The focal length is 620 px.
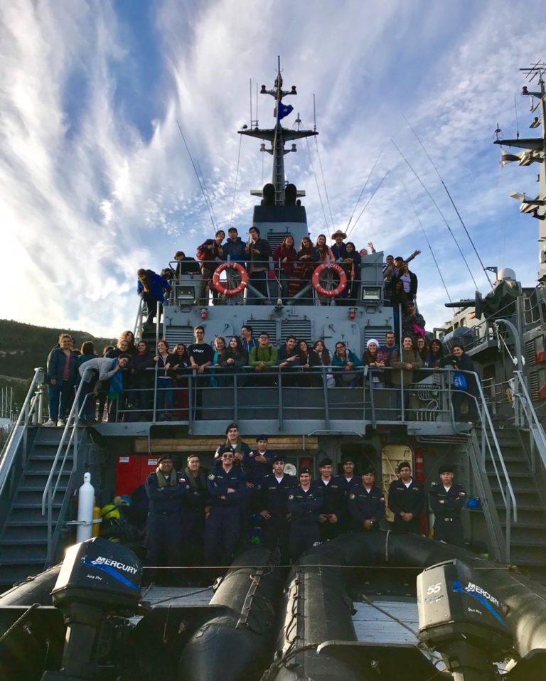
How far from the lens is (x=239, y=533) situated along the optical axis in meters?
7.09

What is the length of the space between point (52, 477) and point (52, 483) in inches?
2.8

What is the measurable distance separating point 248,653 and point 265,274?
329 inches

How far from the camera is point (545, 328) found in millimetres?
14320

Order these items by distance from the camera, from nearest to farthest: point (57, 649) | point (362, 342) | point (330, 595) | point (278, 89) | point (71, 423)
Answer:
point (57, 649) → point (330, 595) → point (71, 423) → point (362, 342) → point (278, 89)

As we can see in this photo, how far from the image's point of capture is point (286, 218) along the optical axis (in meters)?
14.3

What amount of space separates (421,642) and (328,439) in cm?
520

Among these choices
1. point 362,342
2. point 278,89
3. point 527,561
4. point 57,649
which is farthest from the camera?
point 278,89

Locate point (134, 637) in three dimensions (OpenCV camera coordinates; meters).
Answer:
(-1.01, 2.16, 4.50)

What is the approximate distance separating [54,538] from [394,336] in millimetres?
6159

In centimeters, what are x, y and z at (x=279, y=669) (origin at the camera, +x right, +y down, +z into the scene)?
(4, 211, 397)

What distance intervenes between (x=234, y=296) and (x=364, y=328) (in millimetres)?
2341

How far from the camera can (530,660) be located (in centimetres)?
366

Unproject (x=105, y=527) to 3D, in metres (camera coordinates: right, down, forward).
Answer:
(-2.13, 2.39, 7.89)

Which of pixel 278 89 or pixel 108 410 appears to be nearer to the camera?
pixel 108 410

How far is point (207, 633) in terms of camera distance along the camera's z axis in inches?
173

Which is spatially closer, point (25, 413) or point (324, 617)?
point (324, 617)

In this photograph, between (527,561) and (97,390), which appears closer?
(527,561)

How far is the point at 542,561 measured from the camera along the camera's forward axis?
275 inches

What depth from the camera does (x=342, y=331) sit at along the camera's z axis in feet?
35.3

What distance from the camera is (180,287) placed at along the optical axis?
35.6 feet

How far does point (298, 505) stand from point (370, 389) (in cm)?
224

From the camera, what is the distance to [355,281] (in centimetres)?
1064
